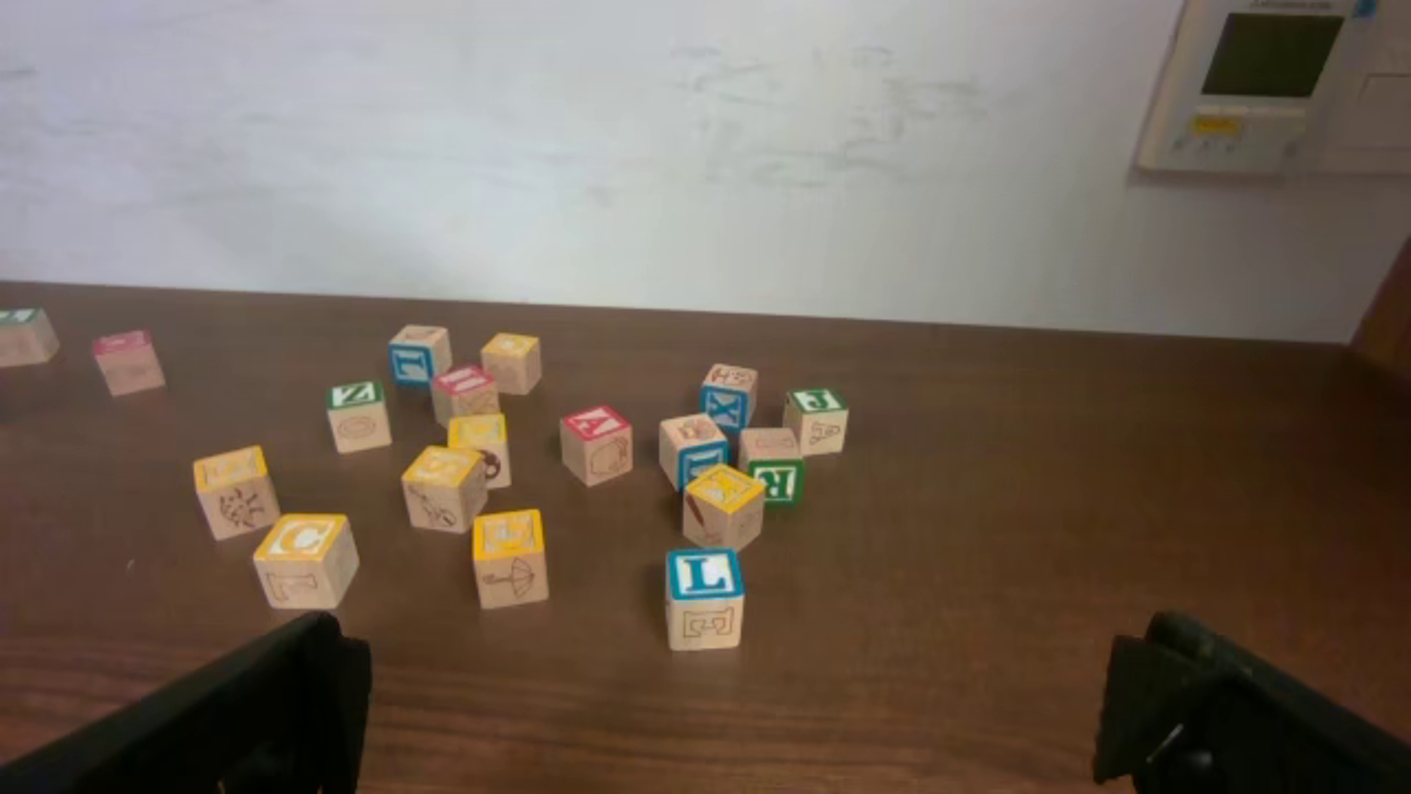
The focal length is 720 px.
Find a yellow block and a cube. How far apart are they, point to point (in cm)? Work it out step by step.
Yellow block: at (508, 537), depth ≈ 32.4 cm
Cube: at (702, 570), depth ≈ 31.0 cm
Difference in the image plane ≈ 8.8 cm
Depth difference = 32.4 − 31.0 = 1.4 cm
Total distance = √(difference in the image plane² + depth difference²) = √(8.8² + 1.4²) = 8.9 cm
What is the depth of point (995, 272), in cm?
61.6
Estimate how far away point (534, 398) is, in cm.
49.6
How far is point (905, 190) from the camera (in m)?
0.58
